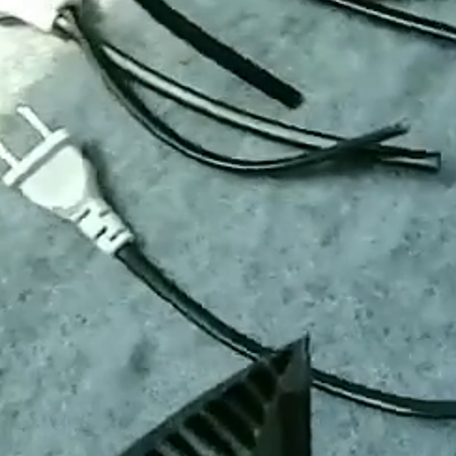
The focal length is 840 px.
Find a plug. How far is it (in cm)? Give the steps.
Position in the image: (55, 174)
Opposite edges: (45, 207), (82, 153)
Size in pixels = sqrt((82 - 45)^2 + (207 - 153)^2) = 65 px
Physical size: about 1.9 cm
Depth = focal length * physical size / size in pixels = 840 * 1.9 / 65 = 24.6 cm
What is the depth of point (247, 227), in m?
0.236
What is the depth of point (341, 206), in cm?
22.8
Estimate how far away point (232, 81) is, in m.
0.240
